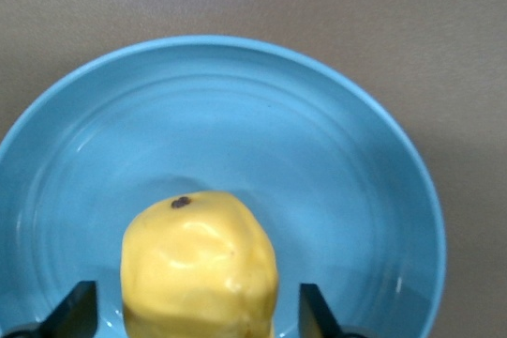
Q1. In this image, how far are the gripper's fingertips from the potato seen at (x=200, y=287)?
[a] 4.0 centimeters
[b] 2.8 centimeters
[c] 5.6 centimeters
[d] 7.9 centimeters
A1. a

